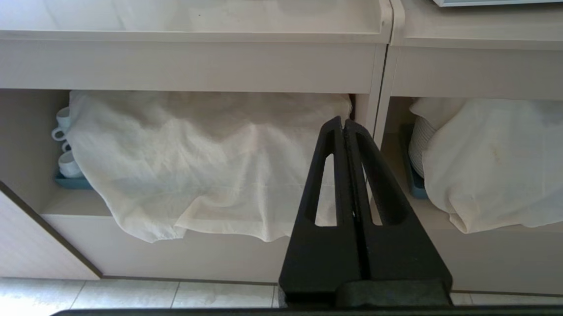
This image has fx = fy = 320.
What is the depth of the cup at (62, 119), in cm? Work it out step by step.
Actual size ≈ 9.8 cm
Opposite edges: (57, 141), (66, 107)
Size in pixels = √((66 - 57)² + (141 - 107)²) = 35 px
Distance from the camera = focal length · actual size / size in pixels = 320 · 9.8 / 35 = 89.6 cm
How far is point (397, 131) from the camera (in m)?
1.005
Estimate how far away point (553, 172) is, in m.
0.721
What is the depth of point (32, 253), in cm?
93.5
